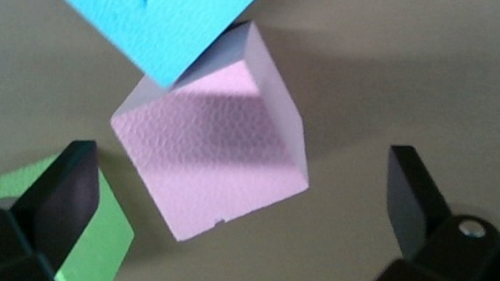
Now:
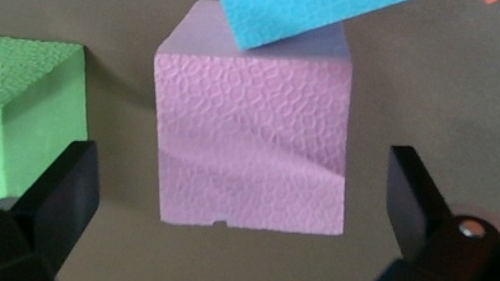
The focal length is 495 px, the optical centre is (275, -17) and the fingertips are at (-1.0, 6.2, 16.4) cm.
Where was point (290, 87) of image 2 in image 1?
[211, 97]
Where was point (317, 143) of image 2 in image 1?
[252, 128]
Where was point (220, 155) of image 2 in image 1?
[190, 171]
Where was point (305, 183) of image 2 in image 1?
[259, 163]
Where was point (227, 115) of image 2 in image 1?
[180, 139]
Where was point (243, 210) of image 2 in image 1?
[228, 204]
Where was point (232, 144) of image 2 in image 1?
[194, 159]
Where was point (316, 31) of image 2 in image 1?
[211, 49]
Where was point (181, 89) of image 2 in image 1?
[139, 136]
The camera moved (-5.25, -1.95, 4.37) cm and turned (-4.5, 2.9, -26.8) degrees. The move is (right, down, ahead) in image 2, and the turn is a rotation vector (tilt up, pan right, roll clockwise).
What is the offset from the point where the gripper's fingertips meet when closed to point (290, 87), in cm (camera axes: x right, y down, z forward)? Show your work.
Same point in image 1: (211, 97)
Lens distortion: small
With the camera's turn undone = (211, 97) rotated by (4.5, -2.9, 26.8) degrees = (151, 13)
Shift in x = 151 − 290 = -139 px
Pixels from centre = 151 − 275 = -124 px
Depth = (focal length × move right − pixels from centre × move ahead) / shift = (495 × (-5.25) − (-124) × 4.37) / (-139) = (-2598.75 − (-541.88)) / (-139) = -2056.87 / (-139) = 14.8 cm
Right of the camera = (x − centre x) × depth / focal length = (290 − 275) × 14.8 / 495 = 0.4 cm
Down from the camera = (y − centre y) × depth / focal length = (87 − (-17)) × 14.8 / 495 = 3.1 cm
Offset = (right, down, depth) − fingertips = (0.4, 3.1, 14.8) − (-1.0, 6.2, 16.4) = (1.4, -3.1, -1.6) cm
Between the fingers? no
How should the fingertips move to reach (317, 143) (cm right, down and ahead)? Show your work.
Same point in image 1: (252, 128)
Lens distortion: small
With the camera's turn undone = (252, 128) rotated by (4.5, -2.9, 26.8) degrees = (175, 58)
Shift in x = 175 − 317 = -142 px
Pixels from centre = 175 − 275 = -100 px
Depth = (focal length × move right − pixels from centre × move ahead) / shift = (495 × (-5.25) − (-100) × 4.37) / (-142) = (-2598.75 − (-437)) / (-142) = -2161.75 / (-142) = 15.2 cm
Right of the camera = (x − centre x) × depth / focal length = (317 − 275) × 15.2 / 495 = 1.3 cm
Down from the camera = (y − centre y) × depth / focal length = (143 − (-17)) × 15.2 / 495 = 4.9 cm
Offset = (right, down, depth) − fingertips = (1.3, 4.9, 15.2) − (-1.0, 6.2, 16.4) = (2.3, -1.3, -1.2) cm
Between the fingers? maybe
